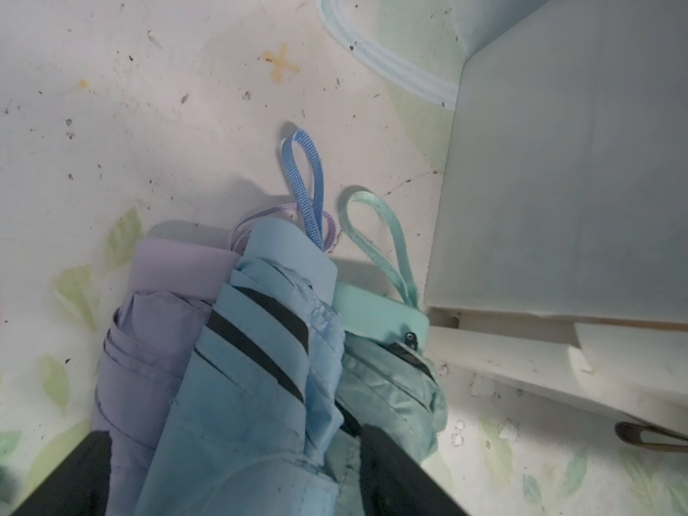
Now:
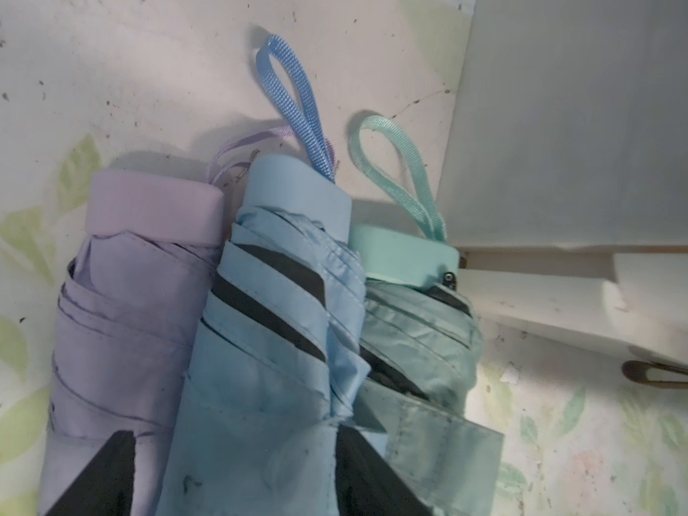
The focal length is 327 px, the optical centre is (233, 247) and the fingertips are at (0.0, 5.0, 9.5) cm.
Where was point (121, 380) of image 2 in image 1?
[153, 416]
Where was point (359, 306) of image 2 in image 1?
[337, 361]
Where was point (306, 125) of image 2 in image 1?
[308, 200]
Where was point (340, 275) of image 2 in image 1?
[321, 330]
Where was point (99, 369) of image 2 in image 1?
[136, 406]
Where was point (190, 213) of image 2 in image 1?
[214, 274]
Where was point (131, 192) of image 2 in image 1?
[168, 256]
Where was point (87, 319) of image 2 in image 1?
[128, 362]
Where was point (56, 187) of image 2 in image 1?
[104, 248]
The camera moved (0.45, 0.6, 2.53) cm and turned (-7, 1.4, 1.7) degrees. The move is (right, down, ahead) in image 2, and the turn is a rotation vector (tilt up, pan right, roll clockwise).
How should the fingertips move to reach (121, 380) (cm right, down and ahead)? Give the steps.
Same point in image 1: (153, 416)
Lens distortion: small
Corrected for the turn = (153, 416) rotated by (7, -1.4, -1.7) degrees = (153, 371)
Disparity in x = 153 - 121 = 32 px
Pixels from centre = 153 - 233 = -80 px
Depth = (focal length * move right - pixels from centre * move ahead) / disparity = (327 * 0.45 - (-80) * 2.53) / 32 = (147.15 - (-202.4)) / 32 = 349.55 / 32 = 10.9 cm
Right of the camera ~ -3.7 cm
Down from the camera ~ 4.1 cm
Offset = (right, down, depth) - fingertips = (-3.7, 4.1, 10.9) - (0.0, 5.0, 9.5) = (-3.7, -0.9, 1.4) cm
If I closed now, would that point be between the fingertips? no
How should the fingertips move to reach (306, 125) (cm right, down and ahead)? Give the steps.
Same point in image 1: (308, 200)
Lens distortion: small, but non-square pixels can throw off triangulation
Depth by eye ~ 15.8 cm
Right of the camera ~ 3.5 cm
Down from the camera ~ -5.6 cm
Offset = (right, down, depth) - fingertips = (3.5, -5.6, 15.8) - (0.0, 5.0, 9.5) = (3.5, -10.6, 6.3) cm
If I closed now, would that point be between the fingertips? no
